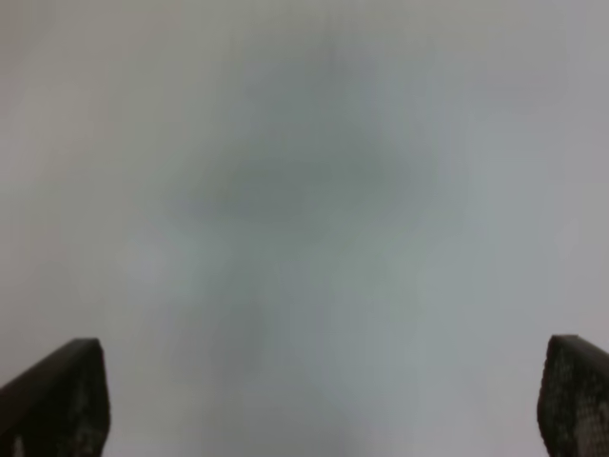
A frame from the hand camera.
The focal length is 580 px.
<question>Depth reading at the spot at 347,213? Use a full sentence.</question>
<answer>Measured from the camera, the spot at 347,213 is 0.399 m away.</answer>
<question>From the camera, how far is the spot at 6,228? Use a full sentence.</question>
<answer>As far as I can tell, the spot at 6,228 is 0.384 m from the camera.</answer>
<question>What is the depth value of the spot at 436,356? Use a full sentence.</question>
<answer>The spot at 436,356 lies at roughly 0.362 m from the camera.</answer>
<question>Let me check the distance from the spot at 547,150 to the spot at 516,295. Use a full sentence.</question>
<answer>The spot at 516,295 lies at a distance from the spot at 547,150 of about 0.117 m.</answer>
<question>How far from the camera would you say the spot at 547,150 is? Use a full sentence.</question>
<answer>Seen from the camera, the spot at 547,150 lies at a depth of 0.427 m.</answer>
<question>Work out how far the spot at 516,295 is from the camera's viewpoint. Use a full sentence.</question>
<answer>The camera sees the spot at 516,295 at a depth of 0.381 m.</answer>
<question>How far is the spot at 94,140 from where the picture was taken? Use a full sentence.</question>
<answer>The spot at 94,140 sits 0.413 m from the camera.</answer>
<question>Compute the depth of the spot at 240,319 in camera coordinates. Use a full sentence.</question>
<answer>Measured from the camera, the spot at 240,319 is 0.366 m away.</answer>
